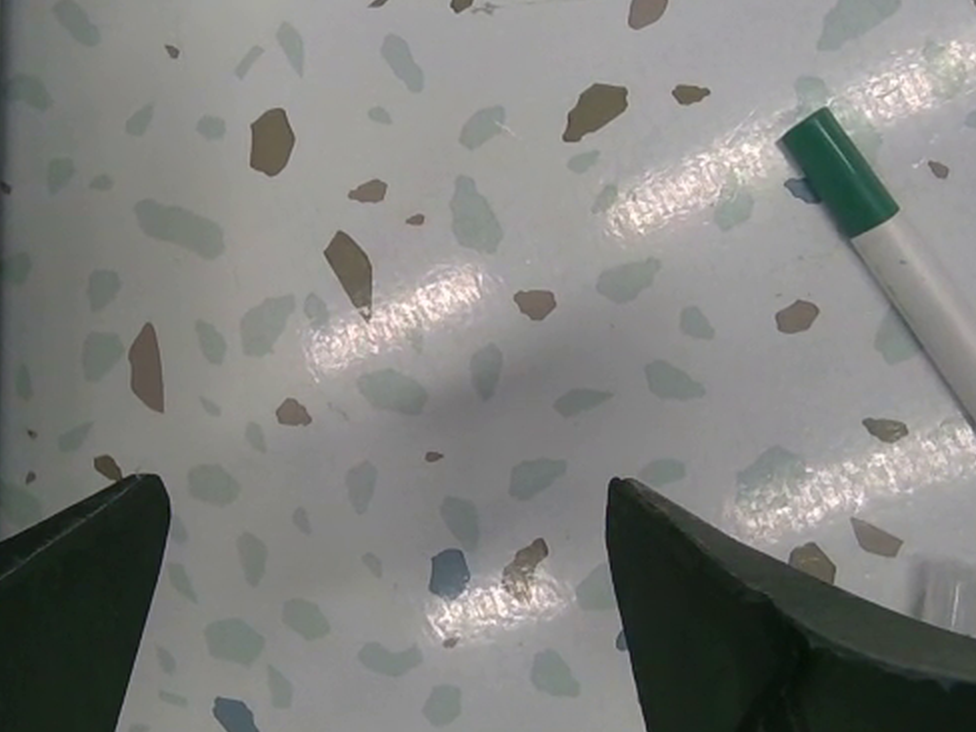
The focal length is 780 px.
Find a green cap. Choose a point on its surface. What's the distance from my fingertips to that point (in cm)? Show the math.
Where the fingertips would meet: pixel (383, 495), depth ≈ 14.8 cm
Green cap: pixel (843, 181), depth ≈ 18.4 cm
Forward = object depth - fingertip depth = 18.4 - 14.8 = 3.6 cm
Right of the fingertips ≈ 10.7 cm
Down from the fingertips ≈ -6.8 cm
Distance = sqrt(forward^2 + right^2 + down^2) = sqrt(3.6^2 + 10.7^2 + (-6.8)^2) = 13.2 cm
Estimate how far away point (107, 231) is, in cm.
24.2
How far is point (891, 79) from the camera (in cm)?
18.6
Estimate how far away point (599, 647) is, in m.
0.218
